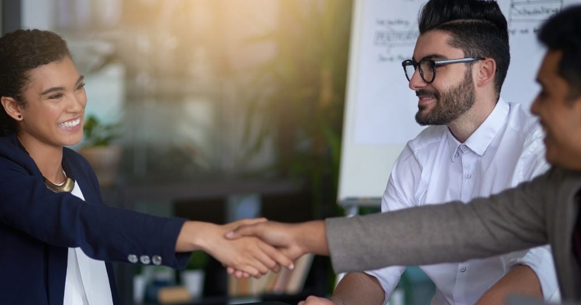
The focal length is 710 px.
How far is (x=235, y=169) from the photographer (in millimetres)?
4659

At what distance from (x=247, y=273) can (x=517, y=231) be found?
0.62 m

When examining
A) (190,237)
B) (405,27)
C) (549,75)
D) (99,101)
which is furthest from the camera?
(99,101)

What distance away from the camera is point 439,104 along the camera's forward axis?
2.09 meters

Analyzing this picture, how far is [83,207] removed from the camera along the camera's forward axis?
1.63 metres

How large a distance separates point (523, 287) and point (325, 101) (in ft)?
9.21

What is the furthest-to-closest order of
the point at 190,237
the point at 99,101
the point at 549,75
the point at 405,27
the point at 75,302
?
the point at 99,101, the point at 405,27, the point at 75,302, the point at 190,237, the point at 549,75

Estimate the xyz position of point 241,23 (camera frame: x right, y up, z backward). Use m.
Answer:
(-0.32, 0.85, -4.66)

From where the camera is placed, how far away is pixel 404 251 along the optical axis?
1.40m

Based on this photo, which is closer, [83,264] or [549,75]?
[549,75]

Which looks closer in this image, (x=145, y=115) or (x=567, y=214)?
(x=567, y=214)

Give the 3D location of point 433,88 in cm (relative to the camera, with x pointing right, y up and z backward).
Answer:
(43, 19, -214)

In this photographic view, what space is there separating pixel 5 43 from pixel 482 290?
1.49 m

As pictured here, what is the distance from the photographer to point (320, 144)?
4522 mm

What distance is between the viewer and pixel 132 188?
408 centimetres

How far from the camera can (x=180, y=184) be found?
14.0 feet

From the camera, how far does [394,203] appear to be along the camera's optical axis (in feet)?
7.17

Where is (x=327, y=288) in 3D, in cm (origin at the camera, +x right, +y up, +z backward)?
(24, -87, -452)

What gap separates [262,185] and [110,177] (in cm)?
97

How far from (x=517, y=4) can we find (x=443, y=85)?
1.27 m

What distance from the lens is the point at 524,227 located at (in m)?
1.37

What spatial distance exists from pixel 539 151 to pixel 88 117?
2.73 metres
